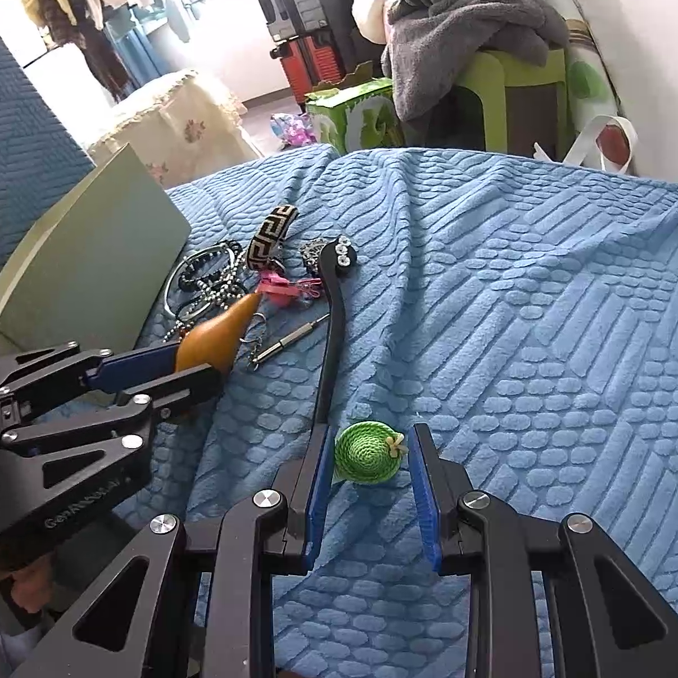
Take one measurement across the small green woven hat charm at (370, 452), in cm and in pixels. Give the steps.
True span ≈ 2.4 cm
Opposite edges: (370, 485), (371, 420)
Apparent span = √((371 − 370)² + (485 − 420)²) = 65 px
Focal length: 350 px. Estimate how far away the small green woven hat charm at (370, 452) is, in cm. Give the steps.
Distance = focal length × true span / apparent span = 350 × 2.4 / 65 = 12.9 cm
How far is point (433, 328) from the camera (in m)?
0.17
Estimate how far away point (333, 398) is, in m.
0.16
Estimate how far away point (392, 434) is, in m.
0.12
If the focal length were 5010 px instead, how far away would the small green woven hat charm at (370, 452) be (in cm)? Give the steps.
Distance = focal length × true span / apparent span = 5010 × 2.4 / 65 = 185.0 cm
